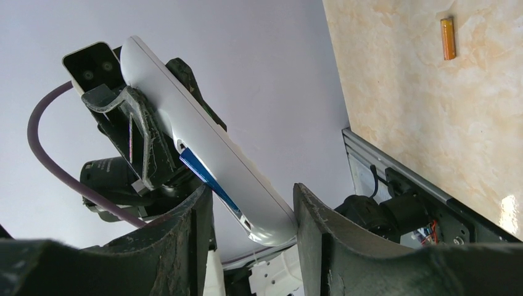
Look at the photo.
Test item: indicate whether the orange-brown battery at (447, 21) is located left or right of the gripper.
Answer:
Right
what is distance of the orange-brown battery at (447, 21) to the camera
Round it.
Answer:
Roughly 27 cm
